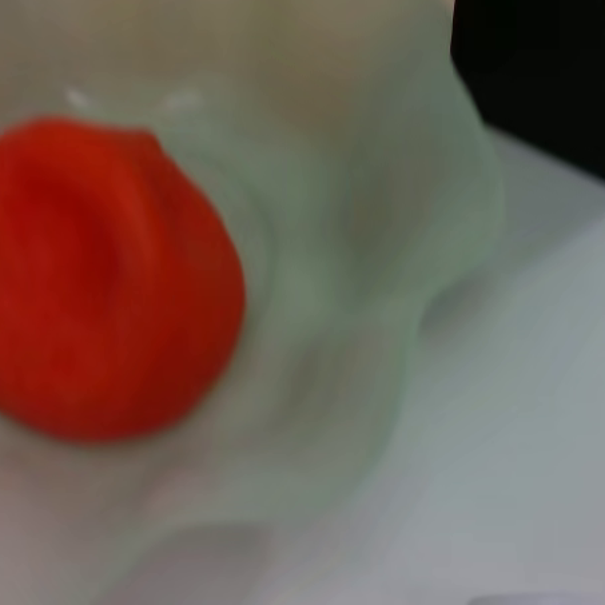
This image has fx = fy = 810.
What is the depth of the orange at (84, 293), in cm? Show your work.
True size ≈ 8.9 cm
Edge pixels: (45, 433), (131, 130)
Apparent size = √((131 − 45)² + (433 − 130)²) = 315 px
Distance = focal length × true size / apparent size = 810 × 8.9 / 315 = 22.9 cm
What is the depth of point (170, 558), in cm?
22.7
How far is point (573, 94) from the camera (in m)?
0.250
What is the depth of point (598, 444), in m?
0.236
